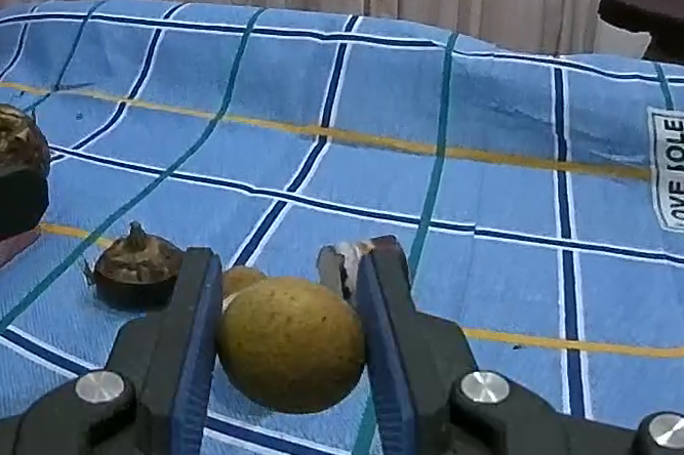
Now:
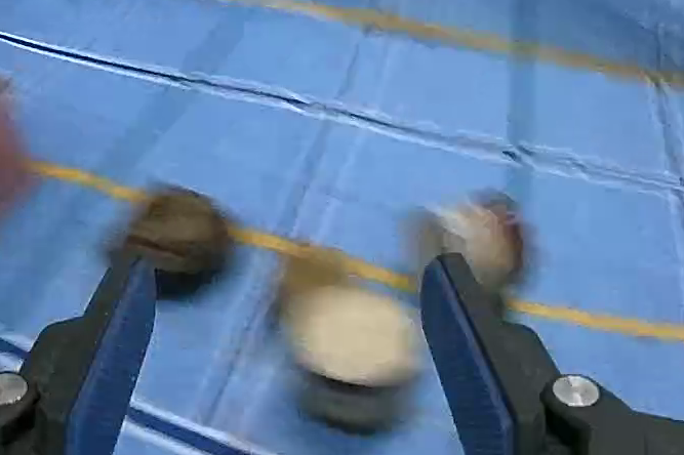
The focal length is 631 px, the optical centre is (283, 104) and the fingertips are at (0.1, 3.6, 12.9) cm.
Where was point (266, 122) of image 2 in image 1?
[226, 202]
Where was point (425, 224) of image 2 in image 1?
[332, 260]
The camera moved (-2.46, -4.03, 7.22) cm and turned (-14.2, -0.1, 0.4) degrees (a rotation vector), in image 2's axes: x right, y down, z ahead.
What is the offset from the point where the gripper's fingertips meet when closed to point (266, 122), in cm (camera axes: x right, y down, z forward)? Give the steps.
In image 1: (226, 202)
Lens distortion: small
Corrected for the turn = (226, 202) rotated by (14.2, 0.1, -0.4) degrees = (228, 45)
Shift in y = 45 - 122 = -77 px
Pixels from centre = 45 - 104 = -59 px
Depth = (focal length * move down - pixels from centre * move ahead) / shift = (631 * (-4.03) - (-59) * 7.22) / (-77) = (-2542.93 - (-425.98)) / (-77) = -2116.95 / (-77) = 27.5 cm
Right of the camera = (x - centre x) * depth / focal length = (266 - 283) * 27.5 / 631 = -0.7 cm
Down from the camera = (y - centre y) * depth / focal length = (122 - 104) * 27.5 / 631 = 0.8 cm
Offset = (right, down, depth) - fingertips = (-0.7, 0.8, 27.5) - (0.1, 3.6, 12.9) = (-0.8, -2.8, 14.6) cm
Would the fingertips close on that exact spot? no
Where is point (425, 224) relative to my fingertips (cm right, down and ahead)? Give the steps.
In image 1: (332, 260)
Lens distortion: small
Corrected for the turn = (332, 260) rotated by (14.2, 0.1, -0.4) degrees = (332, 100)
Shift in y = 100 - 224 = -124 px
Pixels from centre = 100 - 104 = -4 px
Depth = (focal length * move down - pixels from centre * move ahead) / shift = (631 * (-4.03) - (-4) * 7.22) / (-124) = (-2542.93 - (-28.88)) / (-124) = -2514.05 / (-124) = 20.3 cm
Right of the camera ~ 4.7 cm
Down from the camera ~ 4.0 cm
Offset = (right, down, depth) - fingertips = (4.7, 4.0, 20.3) - (0.1, 3.6, 12.9) = (4.6, 0.4, 7.4) cm
Would the fingertips close on that exact spot? no
